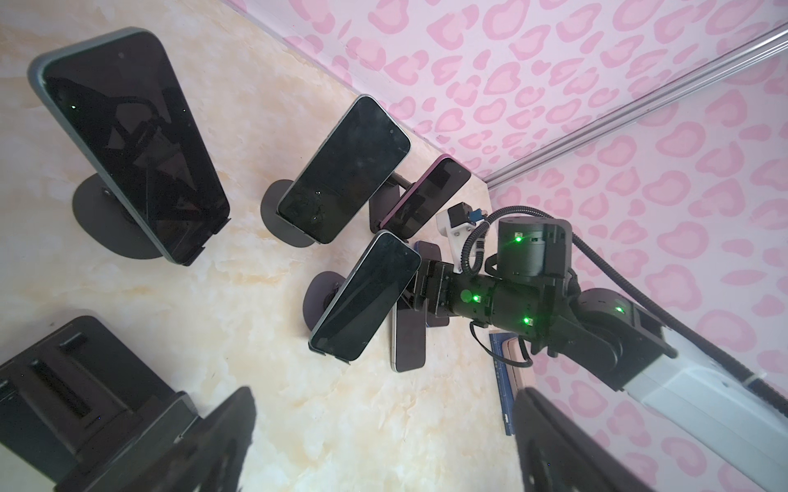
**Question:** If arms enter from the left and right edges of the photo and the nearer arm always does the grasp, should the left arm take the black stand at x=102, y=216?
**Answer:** yes

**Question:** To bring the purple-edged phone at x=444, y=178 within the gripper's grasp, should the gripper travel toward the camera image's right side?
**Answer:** yes

